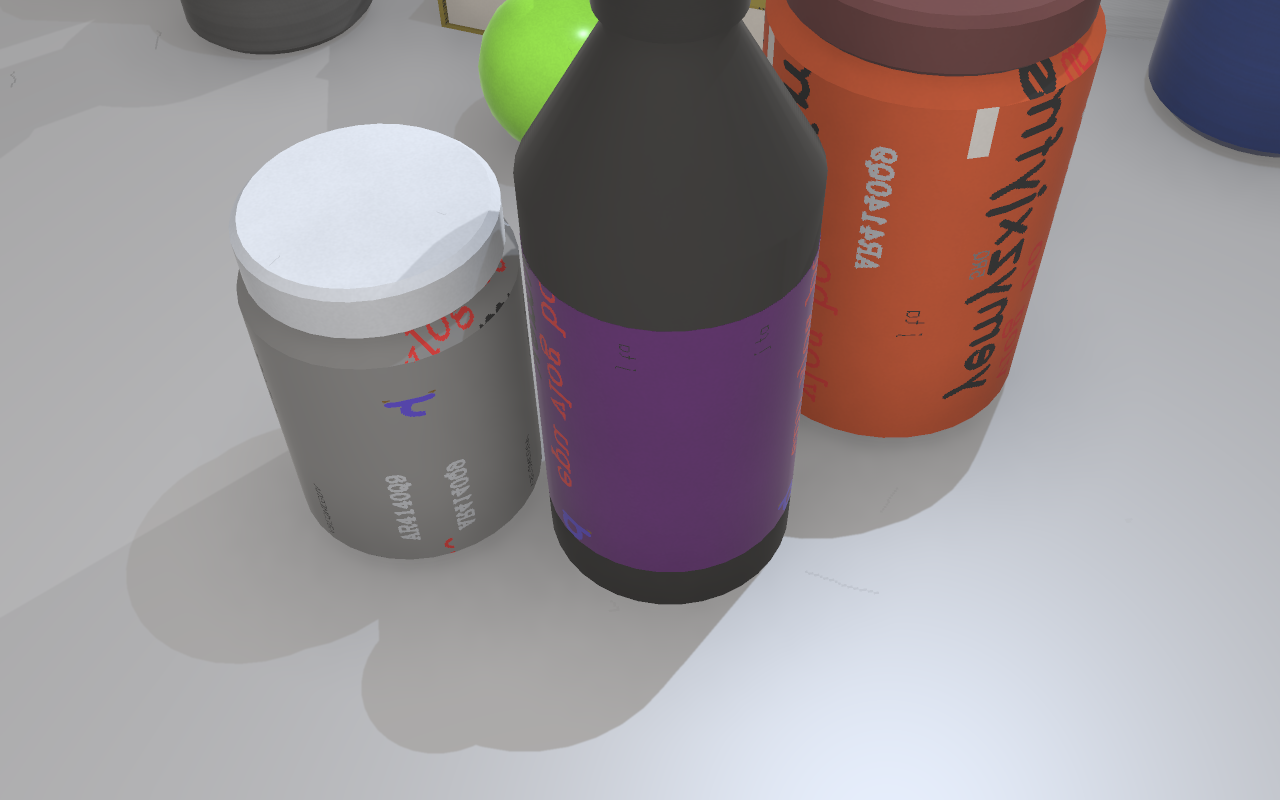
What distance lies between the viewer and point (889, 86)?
11.25 inches

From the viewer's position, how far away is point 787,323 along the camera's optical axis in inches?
10.92

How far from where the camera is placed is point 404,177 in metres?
0.30

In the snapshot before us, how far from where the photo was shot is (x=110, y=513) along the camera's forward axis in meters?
0.36

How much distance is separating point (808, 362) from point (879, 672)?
8.5 cm

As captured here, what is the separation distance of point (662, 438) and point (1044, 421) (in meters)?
0.14

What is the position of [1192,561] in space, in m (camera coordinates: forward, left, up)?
(0.345, -0.146, -0.043)

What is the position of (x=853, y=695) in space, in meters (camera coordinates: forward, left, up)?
(0.321, -0.052, -0.073)

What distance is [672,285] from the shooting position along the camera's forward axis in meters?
0.25

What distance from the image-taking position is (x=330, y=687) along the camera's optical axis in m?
0.33

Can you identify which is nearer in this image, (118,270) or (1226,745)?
(1226,745)

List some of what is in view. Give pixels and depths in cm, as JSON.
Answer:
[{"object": "jar", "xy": [391, 336], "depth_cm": 28.8}]

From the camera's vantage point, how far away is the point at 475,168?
0.30 meters

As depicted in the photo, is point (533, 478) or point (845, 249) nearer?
point (845, 249)

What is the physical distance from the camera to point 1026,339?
40.0cm

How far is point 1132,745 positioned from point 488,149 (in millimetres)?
288

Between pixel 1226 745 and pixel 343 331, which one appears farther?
pixel 1226 745

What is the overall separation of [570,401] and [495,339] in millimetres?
25
